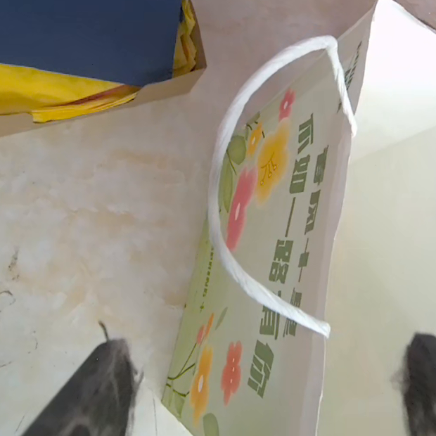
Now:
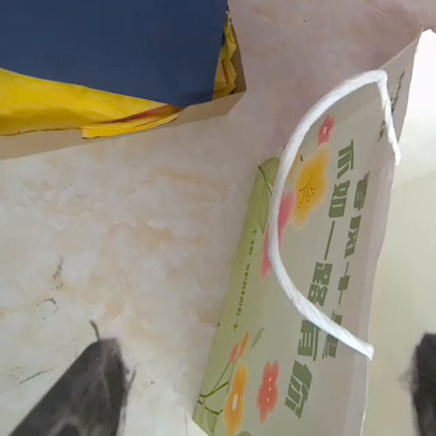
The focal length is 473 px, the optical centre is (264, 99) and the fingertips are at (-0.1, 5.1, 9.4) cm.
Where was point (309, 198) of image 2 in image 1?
[270, 175]
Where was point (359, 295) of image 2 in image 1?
[318, 272]
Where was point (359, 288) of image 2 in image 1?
[318, 264]
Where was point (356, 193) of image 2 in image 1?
[316, 167]
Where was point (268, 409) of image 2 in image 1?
[232, 390]
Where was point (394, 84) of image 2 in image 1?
[351, 54]
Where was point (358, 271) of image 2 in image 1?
[317, 246]
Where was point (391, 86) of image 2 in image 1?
[344, 55]
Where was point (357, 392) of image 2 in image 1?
[315, 371]
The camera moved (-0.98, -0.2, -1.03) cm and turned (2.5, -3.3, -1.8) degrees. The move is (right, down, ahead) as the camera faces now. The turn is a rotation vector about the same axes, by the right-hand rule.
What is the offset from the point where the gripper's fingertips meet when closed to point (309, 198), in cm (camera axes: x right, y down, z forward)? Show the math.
Match in image 1: (270, 175)
Lens distortion: small
With the camera's turn undone = (270, 175) rotated by (-2.5, 3.3, 1.8) degrees = (295, 197)
Shift in x = 295 − 309 = -14 px
Pixels from centre = 295 − 264 = 31 px
Depth = (focal length × move right − pixels from centre × move ahead) ÷ shift = (473 × (-0.98) − 31 × (-1.03)) ÷ (-14) = (-463.54 − (-31.93)) ÷ (-14) = -431.61 ÷ (-14) = 30.8 cm
Right of the camera ≈ 2.9 cm
Down from the camera ≈ 6.1 cm
Offset = (right, down, depth) − fingertips = (2.9, 6.1, 30.8) − (-0.1, 5.1, 9.4) = (3.0, 1.0, 21.4) cm
Between the fingers? no
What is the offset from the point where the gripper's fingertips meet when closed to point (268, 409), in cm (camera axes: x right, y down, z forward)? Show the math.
Match in image 1: (232, 390)
Lens distortion: small
With the camera's turn undone = (232, 390) rotated by (-2.5, 3.3, 1.8) degrees = (249, 418)
Shift in x = 249 − 268 = -19 px
Pixels from centre = 249 − 264 = -15 px
Depth = (focal length × move right − pixels from centre × move ahead) ÷ shift = (473 × (-0.98) − (-15) × (-1.03)) ÷ (-19) = (-463.54 − 15.45) ÷ (-19) = -478.99 ÷ (-19) = 25.2 cm
Right of the camera ≈ 0.3 cm
Down from the camera ≈ 15.5 cm
Offset = (right, down, depth) − fingertips = (0.3, 15.5, 25.2) − (-0.1, 5.1, 9.4) = (0.4, 10.4, 15.8) cm
Between the fingers? no
